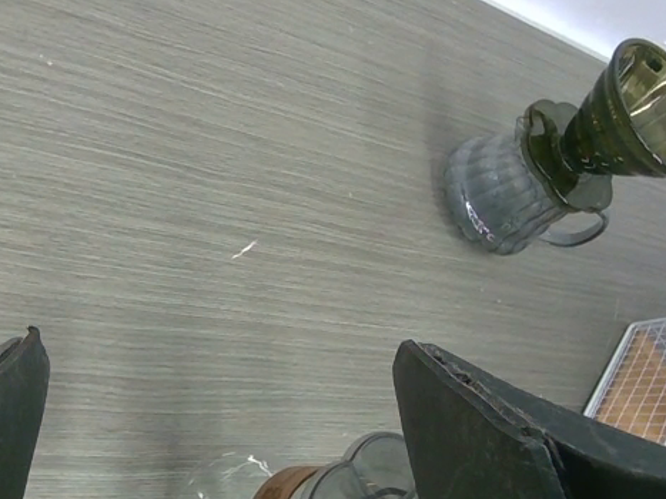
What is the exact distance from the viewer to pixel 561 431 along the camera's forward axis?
0.090 meters

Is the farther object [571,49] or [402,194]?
[571,49]

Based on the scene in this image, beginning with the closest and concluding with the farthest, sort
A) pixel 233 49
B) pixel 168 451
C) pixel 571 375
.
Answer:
pixel 168 451
pixel 233 49
pixel 571 375

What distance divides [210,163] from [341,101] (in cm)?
14.7

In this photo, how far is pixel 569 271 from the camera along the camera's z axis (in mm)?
649

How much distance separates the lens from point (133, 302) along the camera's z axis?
0.367 m

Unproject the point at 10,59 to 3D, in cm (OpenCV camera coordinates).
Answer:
(-20.0, -11.9, 36.1)

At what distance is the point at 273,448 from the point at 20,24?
318 mm

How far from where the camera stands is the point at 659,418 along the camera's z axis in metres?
0.628

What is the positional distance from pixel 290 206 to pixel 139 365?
0.553 ft

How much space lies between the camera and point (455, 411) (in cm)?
11.3

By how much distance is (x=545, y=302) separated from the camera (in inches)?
24.10

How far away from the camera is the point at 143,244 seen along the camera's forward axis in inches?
15.04

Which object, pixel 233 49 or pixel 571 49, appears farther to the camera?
pixel 571 49

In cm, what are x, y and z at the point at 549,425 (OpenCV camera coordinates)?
(3.1, 2.5, 9.3)

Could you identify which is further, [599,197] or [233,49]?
[599,197]

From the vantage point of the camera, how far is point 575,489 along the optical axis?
0.254ft

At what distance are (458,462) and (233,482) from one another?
0.296 meters

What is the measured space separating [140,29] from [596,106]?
318mm

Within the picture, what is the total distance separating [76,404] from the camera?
0.330 m

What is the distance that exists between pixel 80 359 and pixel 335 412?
18.4cm

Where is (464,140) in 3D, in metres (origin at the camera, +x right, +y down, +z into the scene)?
(0.120, -0.102, 0.608)

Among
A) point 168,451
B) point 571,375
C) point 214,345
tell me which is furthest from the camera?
point 571,375
